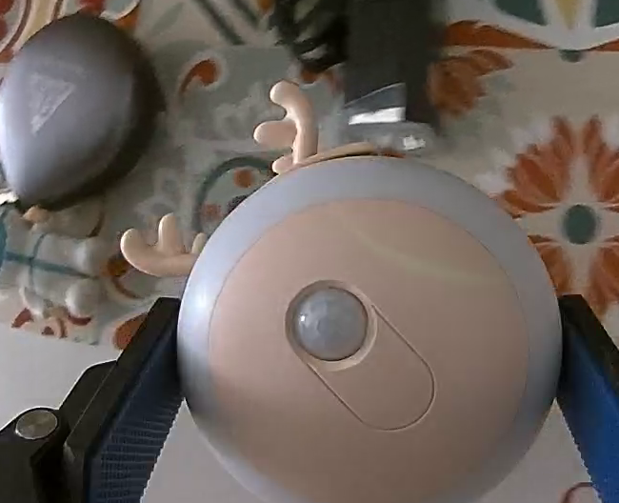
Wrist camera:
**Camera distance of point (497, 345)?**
91 millimetres

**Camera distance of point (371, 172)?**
98 millimetres

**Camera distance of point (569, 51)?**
146 millimetres

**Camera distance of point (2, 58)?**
191 millimetres

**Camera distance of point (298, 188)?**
98 millimetres

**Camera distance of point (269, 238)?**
96 millimetres

